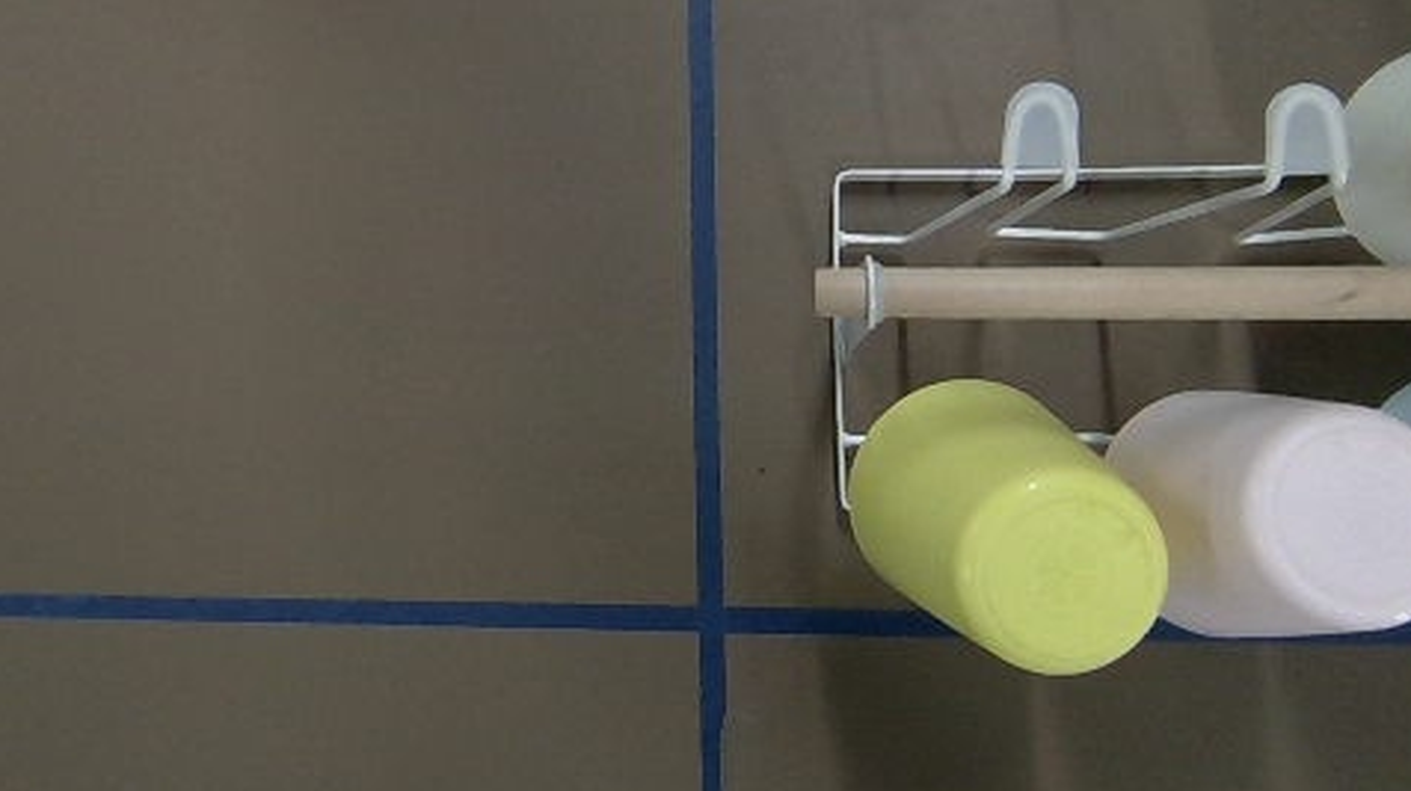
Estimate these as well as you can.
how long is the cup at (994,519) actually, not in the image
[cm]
Around 10.0 centimeters long.
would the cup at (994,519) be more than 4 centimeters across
Yep
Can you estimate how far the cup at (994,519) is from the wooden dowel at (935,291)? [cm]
6.2 centimeters
